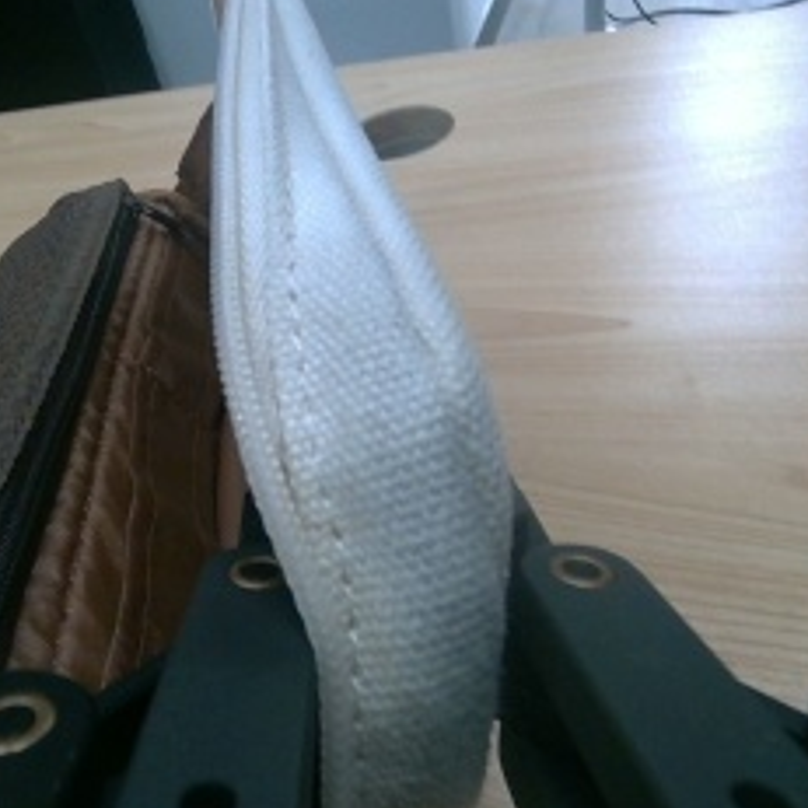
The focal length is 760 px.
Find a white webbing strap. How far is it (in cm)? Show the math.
Position in the image: (355, 386)
Edge pixels: (235, 430), (477, 374)
Size in the image = √((477 − 235)² + (430 − 374)²) = 248 px
True size ≈ 2.5 cm
Distance from the camera = focal length × true size / size in the image = 760 × 2.5 / 248 = 7.7 cm
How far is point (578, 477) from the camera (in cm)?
18.6
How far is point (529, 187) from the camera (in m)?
0.283
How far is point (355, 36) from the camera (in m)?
1.697
